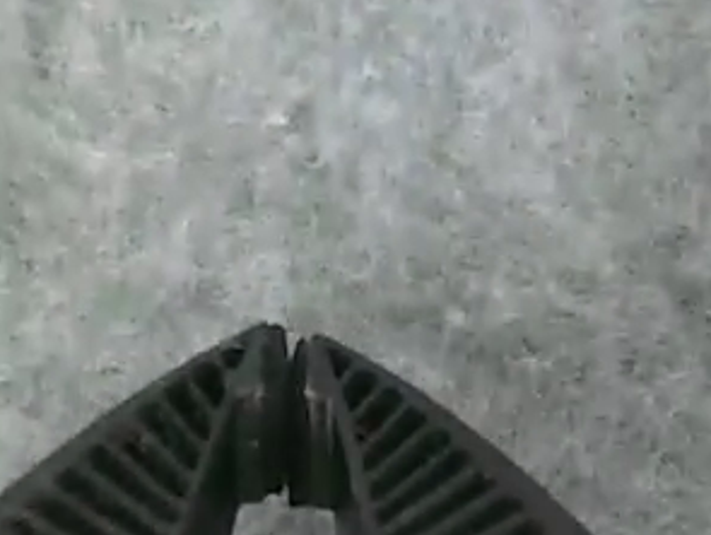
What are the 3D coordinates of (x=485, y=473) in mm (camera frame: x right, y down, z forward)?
(12, 19, 104)

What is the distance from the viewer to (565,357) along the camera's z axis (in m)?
0.140

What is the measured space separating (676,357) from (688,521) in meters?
0.021

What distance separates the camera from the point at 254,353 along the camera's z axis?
12.0 centimetres

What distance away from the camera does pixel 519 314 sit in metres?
0.139

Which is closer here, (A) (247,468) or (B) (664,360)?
(A) (247,468)

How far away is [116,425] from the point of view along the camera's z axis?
0.352 feet

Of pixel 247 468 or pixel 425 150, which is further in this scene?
pixel 425 150

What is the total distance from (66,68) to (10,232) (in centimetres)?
2.1

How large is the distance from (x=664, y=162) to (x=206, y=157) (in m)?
0.059

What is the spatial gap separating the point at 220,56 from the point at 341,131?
0.058 feet

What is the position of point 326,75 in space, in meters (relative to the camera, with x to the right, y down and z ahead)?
(-0.004, -0.024, 0.136)

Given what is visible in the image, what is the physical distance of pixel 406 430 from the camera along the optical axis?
0.369ft

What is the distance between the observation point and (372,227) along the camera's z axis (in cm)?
13.7

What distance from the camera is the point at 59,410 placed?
0.133 meters

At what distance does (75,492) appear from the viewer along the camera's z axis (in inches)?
3.99

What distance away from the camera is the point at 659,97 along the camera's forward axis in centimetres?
14.2

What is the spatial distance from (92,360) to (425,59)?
56 millimetres

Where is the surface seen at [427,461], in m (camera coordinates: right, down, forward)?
(0.007, 0.019, 0.109)

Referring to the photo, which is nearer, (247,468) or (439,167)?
(247,468)

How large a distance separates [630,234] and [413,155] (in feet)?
0.099
